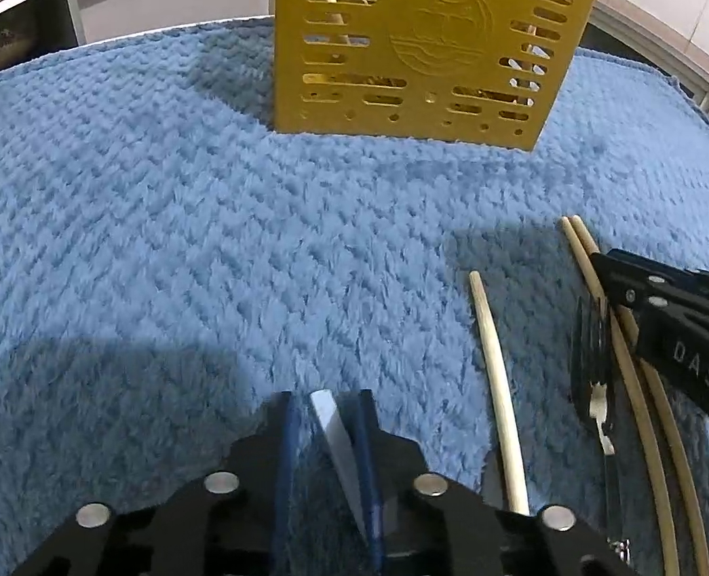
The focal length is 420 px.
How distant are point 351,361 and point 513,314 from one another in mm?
67

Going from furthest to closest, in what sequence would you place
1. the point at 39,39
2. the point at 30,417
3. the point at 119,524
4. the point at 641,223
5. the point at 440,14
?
the point at 39,39 → the point at 641,223 → the point at 440,14 → the point at 30,417 → the point at 119,524

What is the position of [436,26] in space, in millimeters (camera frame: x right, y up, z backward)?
(38, 116, -159)

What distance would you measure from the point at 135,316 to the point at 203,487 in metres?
0.085

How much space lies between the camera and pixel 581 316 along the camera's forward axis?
0.158 metres

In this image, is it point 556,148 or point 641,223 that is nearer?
point 641,223

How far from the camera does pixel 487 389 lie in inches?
5.33

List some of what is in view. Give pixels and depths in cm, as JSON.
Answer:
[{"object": "knife", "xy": [335, 427], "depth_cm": 12.1}, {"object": "fluffy blue towel", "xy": [87, 250], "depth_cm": 14.4}, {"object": "yellow basket", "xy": [427, 13], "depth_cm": 15.3}, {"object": "fork", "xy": [593, 359], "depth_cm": 14.7}, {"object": "lone chopstick", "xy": [494, 371], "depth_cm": 13.5}]

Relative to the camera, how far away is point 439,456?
120 millimetres

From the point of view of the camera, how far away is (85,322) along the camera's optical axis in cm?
12.8

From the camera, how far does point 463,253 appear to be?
6.59 inches

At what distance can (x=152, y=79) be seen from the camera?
22.1cm

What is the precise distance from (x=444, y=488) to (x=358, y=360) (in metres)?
0.065

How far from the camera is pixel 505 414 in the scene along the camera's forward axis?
0.126m

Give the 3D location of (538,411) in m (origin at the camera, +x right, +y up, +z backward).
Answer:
(0.065, -0.042, -0.133)

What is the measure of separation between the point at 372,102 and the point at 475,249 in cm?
8.8

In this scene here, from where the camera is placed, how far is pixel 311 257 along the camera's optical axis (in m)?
0.156
